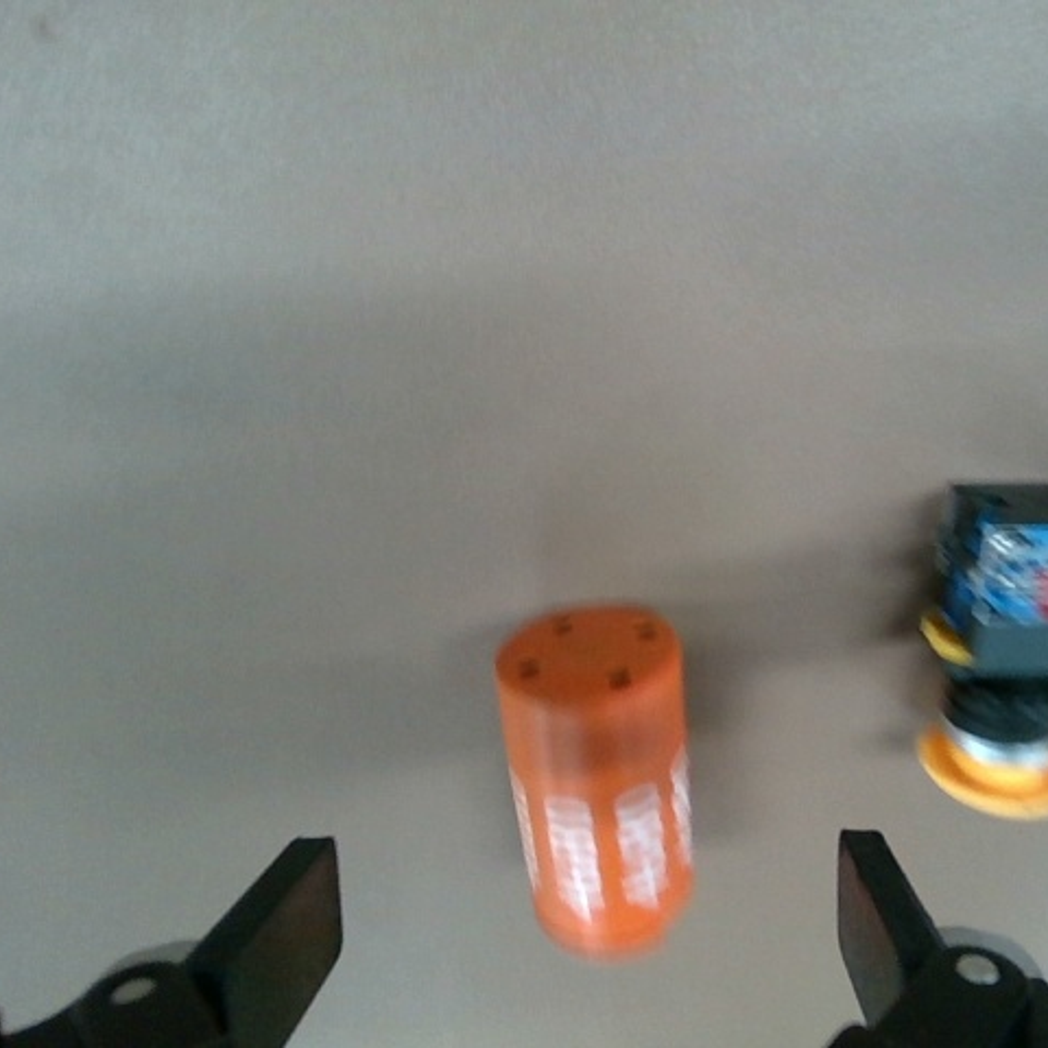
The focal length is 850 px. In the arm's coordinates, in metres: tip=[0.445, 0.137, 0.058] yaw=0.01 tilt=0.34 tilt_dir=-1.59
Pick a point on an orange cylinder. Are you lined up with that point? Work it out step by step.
Orange cylinder: at (597, 782)
Where the gripper would land: (602, 752)
Gap right in the picture: about -0.002 m
Gap up in the picture: about -0.008 m
Picture right, in the arm's axes = (cos(yaw), sin(yaw)) = (cos(0.01), sin(0.01)) = (1.000, 0.010)
Picture up, in the arm's axes = (-sin(yaw), cos(yaw)) = (-0.010, 1.000)
Move = gap right * picture right + gap up * picture up = -0.002 * (1.000, 0.010) + (-0.008) * (-0.010, 1.000) = (-0.002, -0.008) m
New position = tip + move = (0.445, 0.137) + (-0.002, -0.008) = (0.443, 0.129) m
Length of the move = sqrt((-0.002)^2 + (-0.008)^2) = 0.008 m
Lined up (within 0.02 m)? 0.008 < 0.02, so yes
